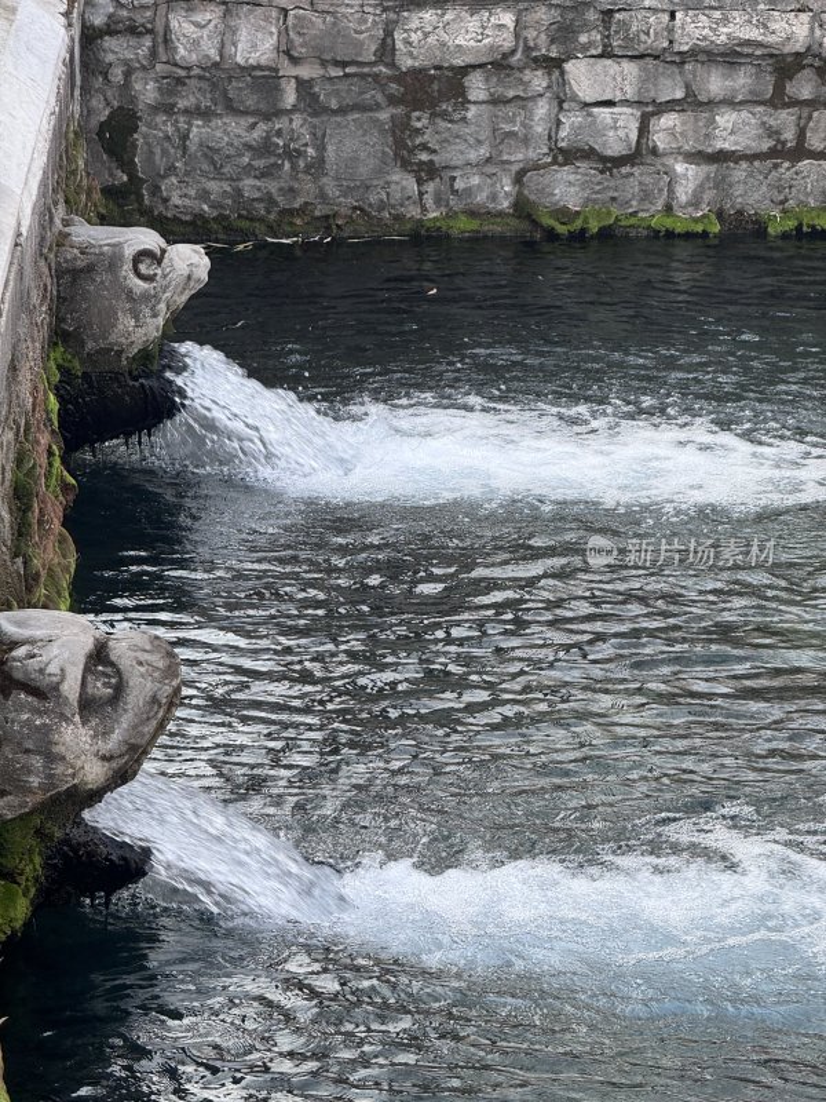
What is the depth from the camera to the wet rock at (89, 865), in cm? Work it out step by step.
Edge pixels: (45, 861), (151, 861)
Actual span across the line of sight: about 24.3 cm
Span in pixels = 151 - 45 = 106 px
Focal length: about 3430 px
Distance = focal length * actual span / span in pixels = 3430 * 24.3 / 106 = 786.3 cm
